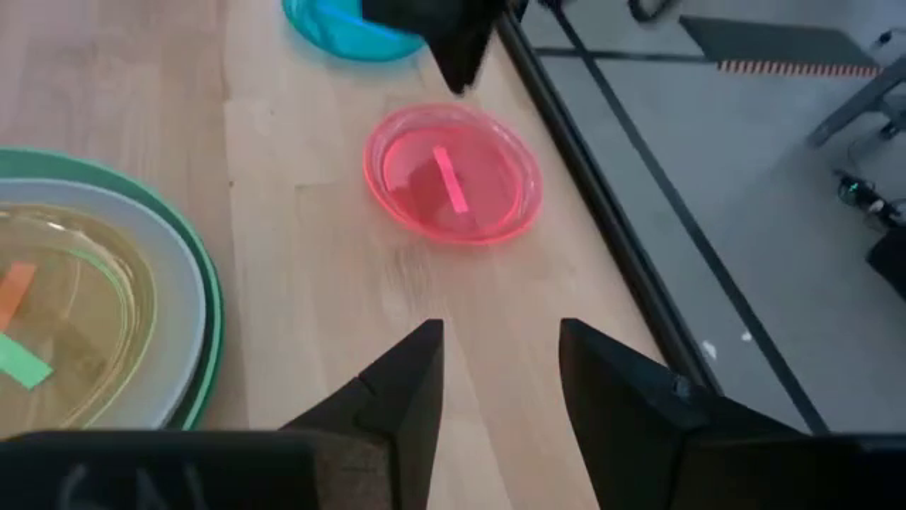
Question: Of the two upright gridlines in a rule-of-thirds overlay, which one, right or left, is more distant from the pale plate located at 171,269?
Answer: Right

Question: Of two statements, 'the pale plate located at 171,269 is left of the centre' and 'the pale plate located at 171,269 is right of the centre', which is true, the second or the first?
Answer: The first

